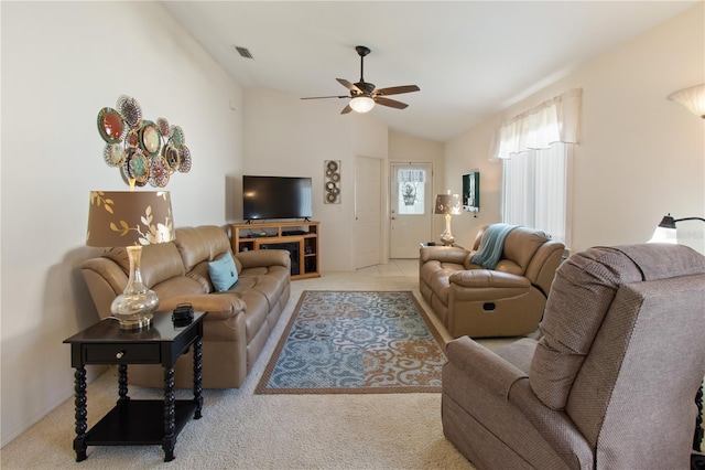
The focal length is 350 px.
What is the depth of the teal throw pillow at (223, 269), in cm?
328.3
